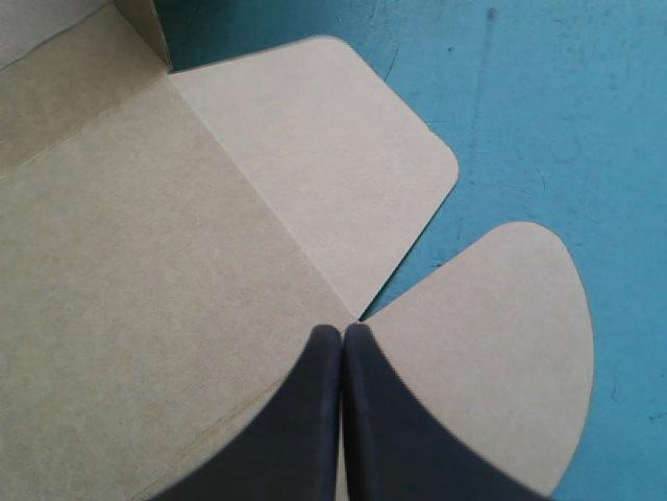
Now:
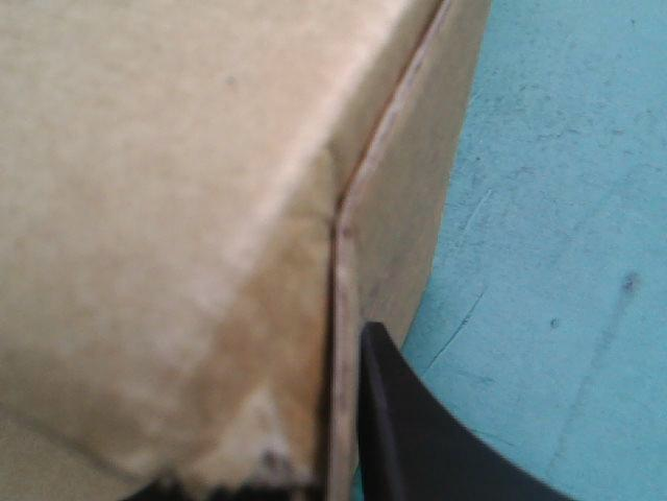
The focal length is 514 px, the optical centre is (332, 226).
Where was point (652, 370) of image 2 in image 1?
[520, 54]
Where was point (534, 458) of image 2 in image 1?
[461, 123]
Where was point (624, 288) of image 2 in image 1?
[488, 17]
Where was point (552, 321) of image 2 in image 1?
[449, 49]
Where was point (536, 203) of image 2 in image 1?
out of view
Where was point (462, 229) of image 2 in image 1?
[371, 17]
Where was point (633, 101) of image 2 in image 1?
out of view
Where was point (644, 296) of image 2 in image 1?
[502, 18]
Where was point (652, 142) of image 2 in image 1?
out of view
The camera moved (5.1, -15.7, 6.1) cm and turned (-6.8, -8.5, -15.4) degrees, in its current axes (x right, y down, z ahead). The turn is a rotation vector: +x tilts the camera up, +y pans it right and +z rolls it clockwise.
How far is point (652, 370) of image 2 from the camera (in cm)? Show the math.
Match in image 1: (520, 54)
Lens distortion: small
Without the rotation = (520, 54) rotated by (6.8, 8.5, 15.4) degrees = (676, 43)
Parallax in y = 43 - 370 = -327 px
Pixels from centre = 43 - 226 = -183 px
Depth = (focal length · move down - pixels from centre · move ahead) / parallax = (514 · (-15.7) - (-183) · 6.1) / (-327) = (-8069.8 - (-1116.3)) / (-327) = -6953.5 / (-327) = 21.3 cm
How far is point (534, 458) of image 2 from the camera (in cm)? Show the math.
Match in image 1: (461, 123)
Lens distortion: small
Without the rotation = (461, 123) rotated by (6.8, 8.5, 15.4) degrees = (584, 103)
Parallax in y = 103 - 458 = -355 px
Pixels from centre = 103 - 226 = -123 px
Depth = (focal length · move down - pixels from centre · move ahead) / parallax = (514 · (-15.7) - (-123) · 6.1) / (-355) = (-8069.8 - (-750.3)) / (-355) = -7319.5 / (-355) = 20.6 cm
